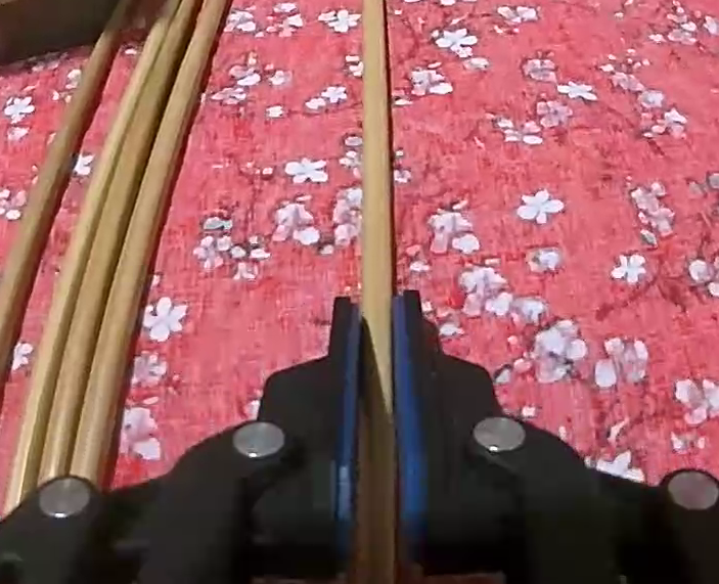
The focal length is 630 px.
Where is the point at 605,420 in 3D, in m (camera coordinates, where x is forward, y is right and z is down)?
(0.119, 0.049, 0.028)

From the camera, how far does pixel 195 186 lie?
0.158m

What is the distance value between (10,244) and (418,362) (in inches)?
4.69

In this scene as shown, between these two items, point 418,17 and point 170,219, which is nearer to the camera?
point 170,219

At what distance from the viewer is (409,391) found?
95 millimetres

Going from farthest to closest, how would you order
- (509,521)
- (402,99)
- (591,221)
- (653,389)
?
(402,99)
(591,221)
(653,389)
(509,521)

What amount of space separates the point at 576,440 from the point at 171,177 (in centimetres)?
11.7

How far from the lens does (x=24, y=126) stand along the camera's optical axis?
0.579ft

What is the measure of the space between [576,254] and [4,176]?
0.161 m

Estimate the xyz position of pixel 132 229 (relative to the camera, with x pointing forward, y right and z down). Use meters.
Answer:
(0.148, -0.056, -0.014)

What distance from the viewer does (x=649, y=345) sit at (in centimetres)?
12.6

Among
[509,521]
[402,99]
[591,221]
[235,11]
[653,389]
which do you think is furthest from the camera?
[235,11]

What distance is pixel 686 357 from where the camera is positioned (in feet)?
0.403

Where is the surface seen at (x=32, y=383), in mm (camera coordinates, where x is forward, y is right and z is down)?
(131, -75, 24)

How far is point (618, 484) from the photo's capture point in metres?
0.078

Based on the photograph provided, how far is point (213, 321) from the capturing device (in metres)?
0.139

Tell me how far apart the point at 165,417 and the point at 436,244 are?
72 mm

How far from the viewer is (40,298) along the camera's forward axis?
147mm

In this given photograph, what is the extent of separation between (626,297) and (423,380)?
6.1cm

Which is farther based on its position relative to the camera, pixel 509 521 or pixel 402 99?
pixel 402 99

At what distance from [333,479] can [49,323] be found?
0.304ft

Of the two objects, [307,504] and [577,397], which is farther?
[577,397]

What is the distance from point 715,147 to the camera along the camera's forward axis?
0.149 metres
